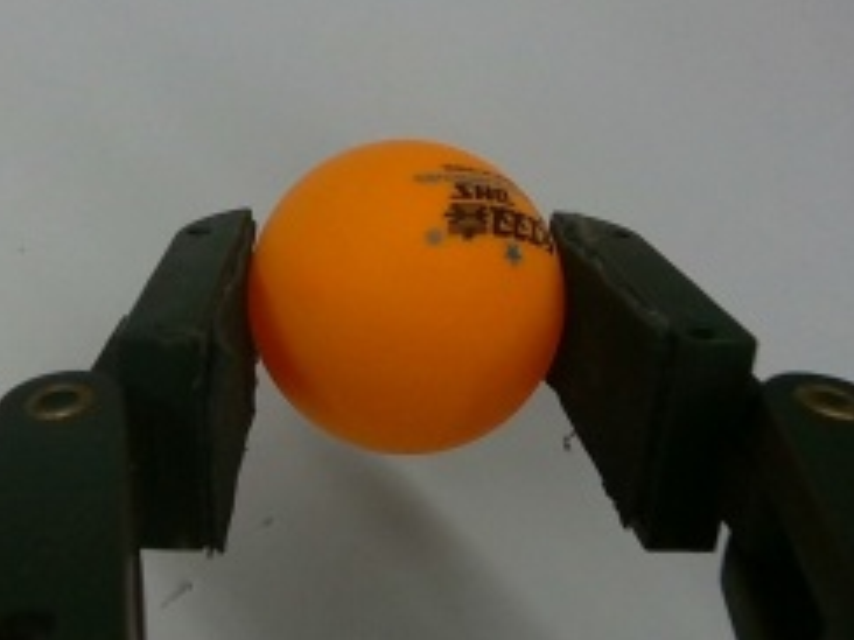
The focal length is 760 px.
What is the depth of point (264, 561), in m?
0.14
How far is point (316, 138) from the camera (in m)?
0.18
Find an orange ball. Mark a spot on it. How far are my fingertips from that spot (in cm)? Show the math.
Where the fingertips would meet: at (398, 271), depth: about 11.2 cm
Orange ball: at (404, 278), depth: about 7.6 cm
Forward = object depth - fingertip depth = 7.6 - 11.2 = -3.6 cm
Right of the fingertips: about -0.2 cm
Down from the fingertips: about -0.1 cm
Straight-line distance = sqrt(forward^2 + right^2 + down^2) = sqrt((-3.6)^2 + (-0.2)^2 + (-0.1)^2) = 3.6 cm
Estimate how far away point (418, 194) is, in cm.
8.0
